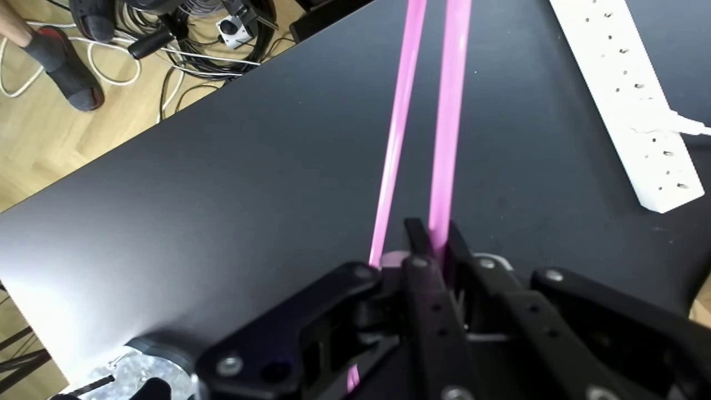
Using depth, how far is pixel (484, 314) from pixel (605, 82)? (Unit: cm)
roughly 45.3 centimeters
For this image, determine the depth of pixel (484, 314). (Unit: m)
Depth: 0.114 meters.
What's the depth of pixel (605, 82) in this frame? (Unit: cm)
I'd estimate 45.8 centimeters.
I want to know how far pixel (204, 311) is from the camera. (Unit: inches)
Close to 23.3 inches.
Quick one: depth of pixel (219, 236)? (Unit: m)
Around 0.563 meters.
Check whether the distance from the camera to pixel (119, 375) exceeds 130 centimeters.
Nope
